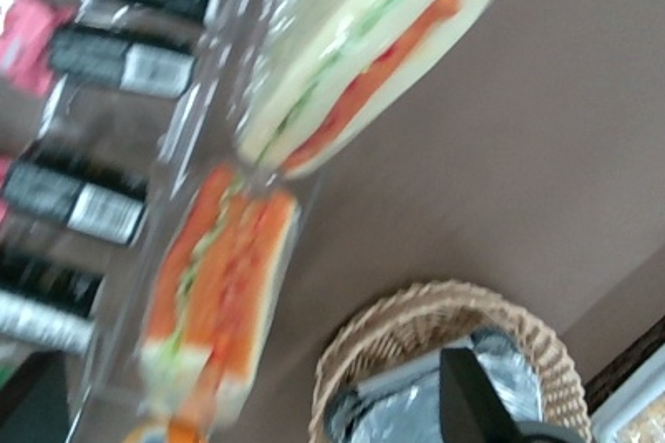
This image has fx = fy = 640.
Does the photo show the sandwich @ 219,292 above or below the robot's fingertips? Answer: above
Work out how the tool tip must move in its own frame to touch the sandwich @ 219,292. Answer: 2.4 cm left, 2.6 cm down, 10.8 cm forward
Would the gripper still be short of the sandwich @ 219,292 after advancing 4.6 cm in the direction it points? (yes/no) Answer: yes
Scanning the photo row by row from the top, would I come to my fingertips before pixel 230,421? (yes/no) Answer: yes
